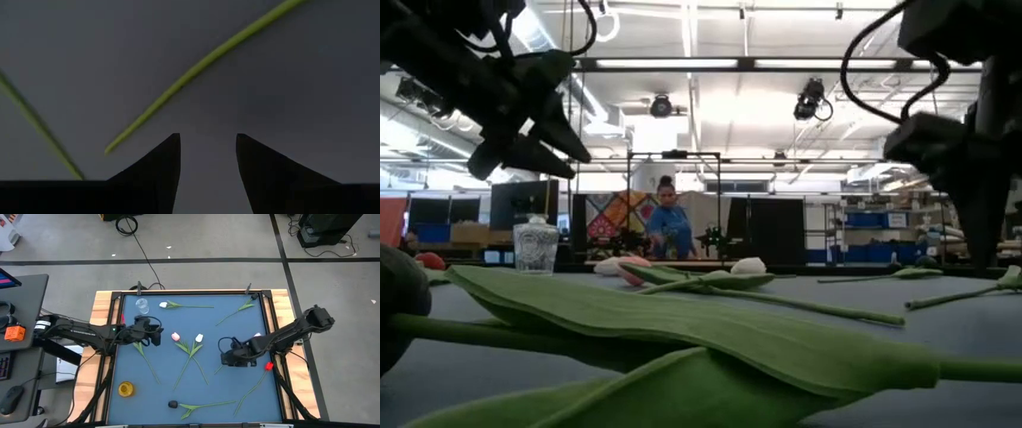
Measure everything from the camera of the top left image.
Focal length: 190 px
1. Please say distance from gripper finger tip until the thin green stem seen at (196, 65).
44 millimeters
